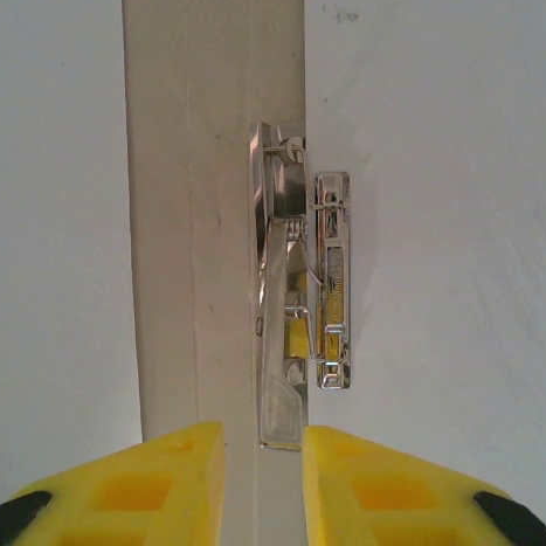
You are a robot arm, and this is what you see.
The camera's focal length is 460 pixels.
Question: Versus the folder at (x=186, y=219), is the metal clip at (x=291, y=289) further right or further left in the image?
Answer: right

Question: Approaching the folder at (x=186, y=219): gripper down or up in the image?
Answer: up

